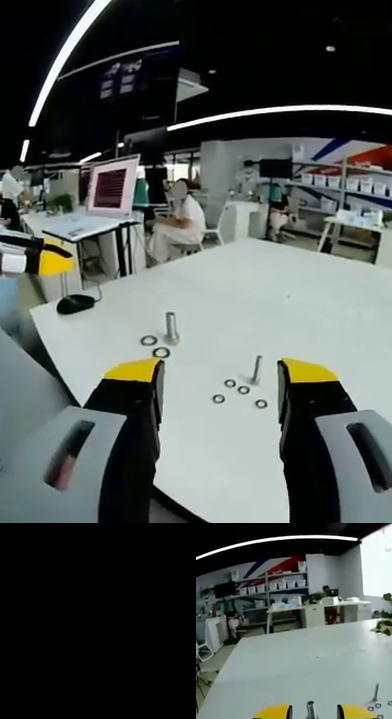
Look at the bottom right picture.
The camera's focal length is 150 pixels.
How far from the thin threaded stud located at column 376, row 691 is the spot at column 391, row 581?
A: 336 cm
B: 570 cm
A
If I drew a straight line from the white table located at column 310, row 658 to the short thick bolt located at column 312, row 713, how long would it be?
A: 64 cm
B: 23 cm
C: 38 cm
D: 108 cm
C
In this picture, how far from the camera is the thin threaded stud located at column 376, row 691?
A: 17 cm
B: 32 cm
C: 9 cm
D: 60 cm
B
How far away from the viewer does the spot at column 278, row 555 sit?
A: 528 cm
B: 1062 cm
A
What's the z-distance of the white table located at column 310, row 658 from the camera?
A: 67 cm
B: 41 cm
A
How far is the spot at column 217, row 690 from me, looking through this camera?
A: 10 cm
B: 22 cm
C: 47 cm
C
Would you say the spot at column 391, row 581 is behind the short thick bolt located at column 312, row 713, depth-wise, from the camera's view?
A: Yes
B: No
A
